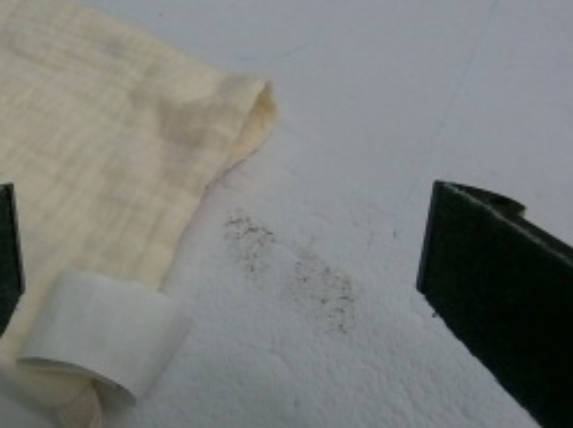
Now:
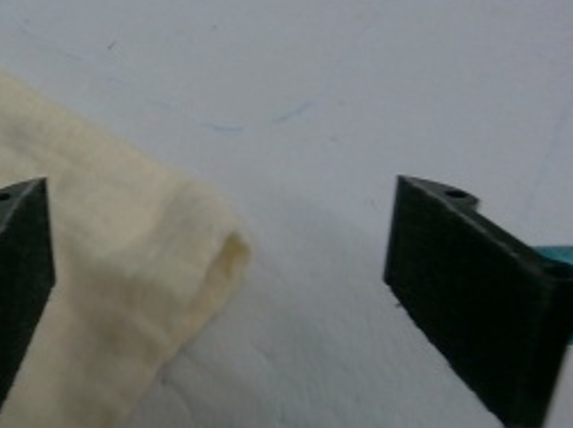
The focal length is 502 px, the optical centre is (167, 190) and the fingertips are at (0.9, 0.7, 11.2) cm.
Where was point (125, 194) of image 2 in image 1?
[193, 76]
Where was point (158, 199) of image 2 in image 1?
[214, 81]
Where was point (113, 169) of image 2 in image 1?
[185, 59]
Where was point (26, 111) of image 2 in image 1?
[120, 32]
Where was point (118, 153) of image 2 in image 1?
[186, 52]
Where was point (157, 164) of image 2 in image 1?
[210, 66]
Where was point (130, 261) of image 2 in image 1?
[204, 101]
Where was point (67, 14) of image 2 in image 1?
out of view
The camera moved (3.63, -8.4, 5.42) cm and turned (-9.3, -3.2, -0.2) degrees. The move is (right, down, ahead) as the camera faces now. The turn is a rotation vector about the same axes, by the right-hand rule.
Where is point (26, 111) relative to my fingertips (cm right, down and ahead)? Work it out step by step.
Match in image 1: (120, 32)
Lens distortion: small
Without the rotation = (120, 32) rotated by (9.3, 3.2, 0.2) degrees = (147, -63)
Shift in y = -63 - 111 = -174 px
Pixels from centre = -63 - 190 = -253 px
Depth = (focal length · move down - pixels from centre · move ahead) / shift = (502 · (-8.4) - (-253) · 5.42) / (-174) = (-4216.8 - (-1371.26)) / (-174) = -2845.54 / (-174) = 16.4 cm
Right of the camera = (x - centre x) · depth / focal length = (26 - 167) · 16.4 / 502 = -4.6 cm
Down from the camera = (y - centre y) · depth / focal length = (111 - 190) · 16.4 / 502 = -2.6 cm
From the fingertips = (right, down, depth) - fingertips = (-4.6, -2.6, 16.4) - (0.9, 0.7, 11.2) = (-5.5, -3.3, 5.2) cm
Between the fingers? no
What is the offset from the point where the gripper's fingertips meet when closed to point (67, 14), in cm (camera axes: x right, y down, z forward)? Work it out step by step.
Match in image 1: out of view, so can't triangulate
Depth ≈ 20.0 cm
Right of the camera = (x - centre x) · depth / focal length = (67 - 167) · 20.0 / 502 = -4.0 cm
Down from the camera = (y - centre y) · depth / focal length = (14 - 190) · 20.0 / 502 = -7.0 cm
From the fingertips = (right, down, depth) - fingertips = (-4.0, -7.0, 20.0) - (0.9, 0.7, 11.2) = (-4.9, -7.7, 8.8) cm
Between the fingers? no
